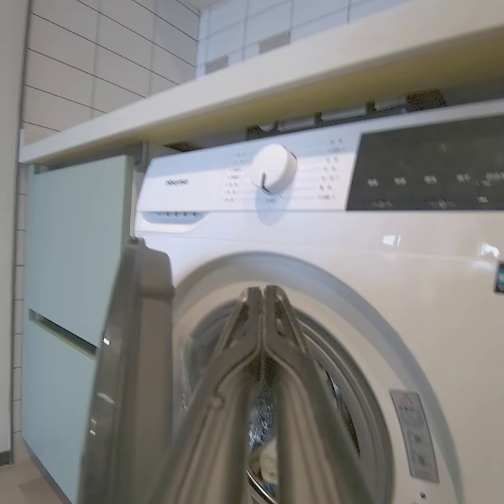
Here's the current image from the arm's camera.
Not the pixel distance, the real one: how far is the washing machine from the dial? 21.9 cm.
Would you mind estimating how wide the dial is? 5.0 cm.
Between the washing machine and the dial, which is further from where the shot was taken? The dial.
